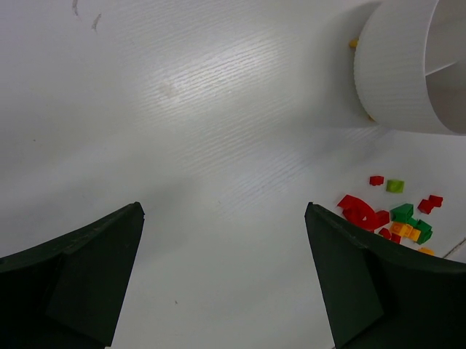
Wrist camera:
1. In which direction, left or right, would the red lego brick at <376, 179> travel across the frame if it were taken away from the middle?
right
2. Sharing only one half of the picture, left or right, which half would mostly leave out the red lego brick at <376, 179>?
left
